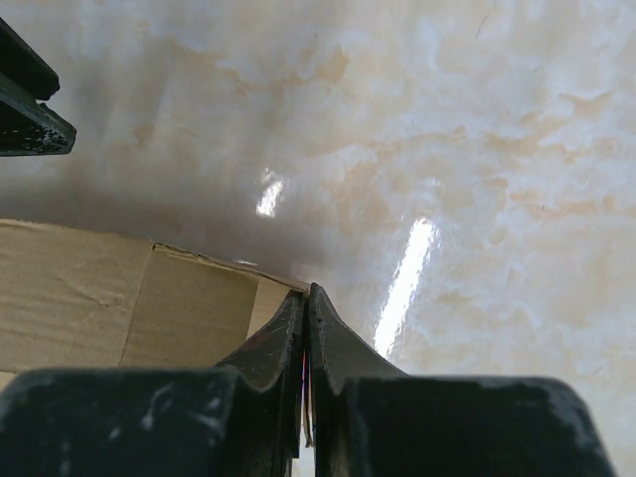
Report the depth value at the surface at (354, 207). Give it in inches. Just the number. 8.7
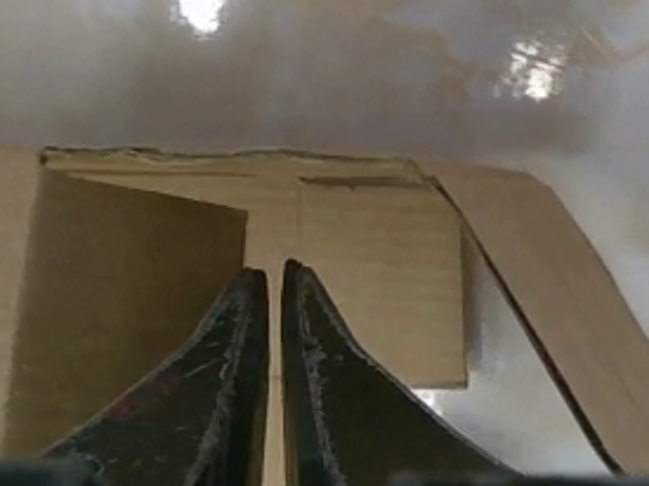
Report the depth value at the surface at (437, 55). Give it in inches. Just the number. 7.9
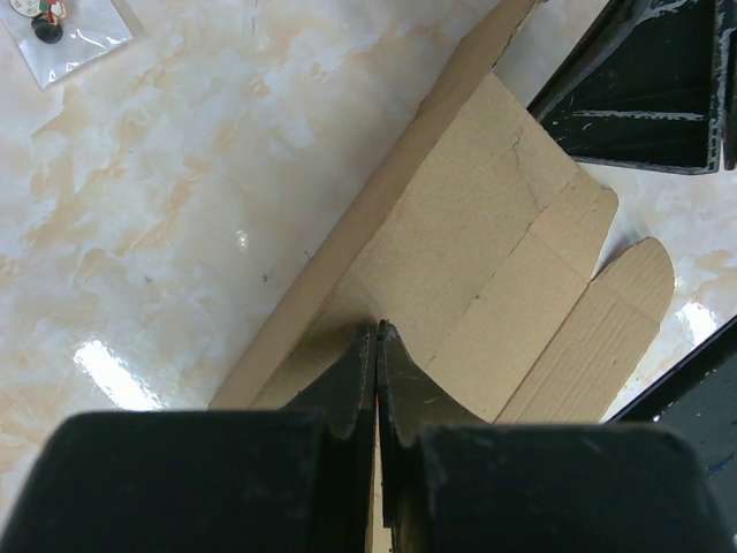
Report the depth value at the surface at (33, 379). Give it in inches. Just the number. 8.1
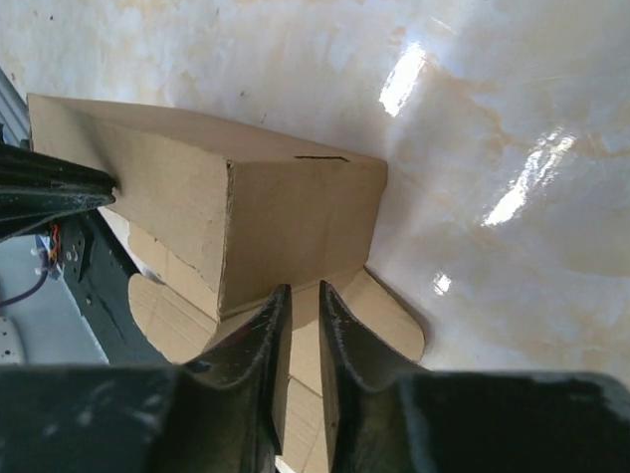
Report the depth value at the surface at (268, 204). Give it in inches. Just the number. 5.0
